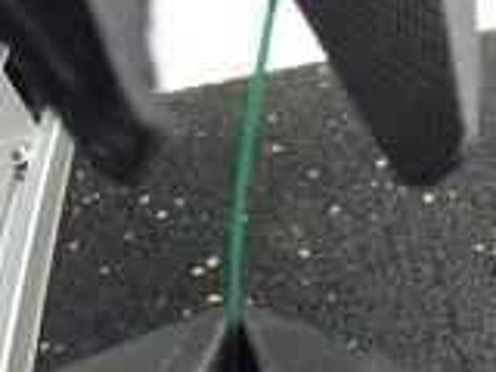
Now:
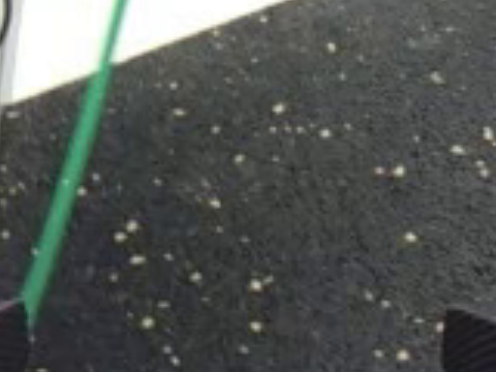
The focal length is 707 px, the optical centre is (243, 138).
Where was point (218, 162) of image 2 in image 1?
[312, 209]
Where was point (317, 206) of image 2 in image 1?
[411, 274]
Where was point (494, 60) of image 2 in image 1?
out of view
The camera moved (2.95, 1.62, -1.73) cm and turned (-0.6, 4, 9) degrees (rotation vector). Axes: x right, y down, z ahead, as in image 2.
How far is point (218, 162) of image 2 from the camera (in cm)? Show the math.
Same point in image 1: (312, 209)
Lens distortion: small
Without the rotation = (312, 209) rotated by (0.6, -4, -9) degrees = (272, 193)
Shift in x = 272 − 218 = 54 px
Pixels from centre = 272 − 243 = 29 px
Depth = (focal length × move right − pixels from centre × move ahead) / shift = (707 × 2.95 − 29 × (-1.73)) / 54 = (2085.65 − (-50.17)) / 54 = 2135.82 / 54 = 39.6 cm
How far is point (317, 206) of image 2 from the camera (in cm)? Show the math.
Same point in image 1: (411, 274)
Lens distortion: too large to triangulate
Depth ≈ 35.2 cm
